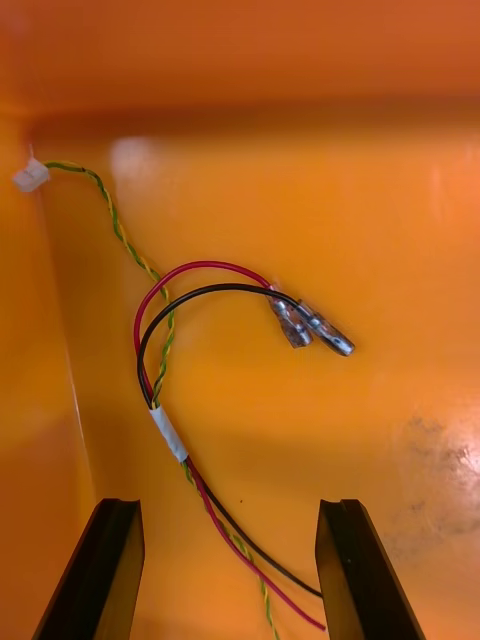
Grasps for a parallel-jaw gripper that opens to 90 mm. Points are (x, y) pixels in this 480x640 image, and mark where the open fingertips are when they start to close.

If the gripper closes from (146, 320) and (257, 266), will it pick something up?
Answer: No

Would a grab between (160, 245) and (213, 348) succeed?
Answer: Yes

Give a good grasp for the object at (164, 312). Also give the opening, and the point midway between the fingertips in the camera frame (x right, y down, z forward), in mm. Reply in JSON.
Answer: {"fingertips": [[166, 262], [206, 333]], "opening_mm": 27, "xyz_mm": [-14, -7, 129]}

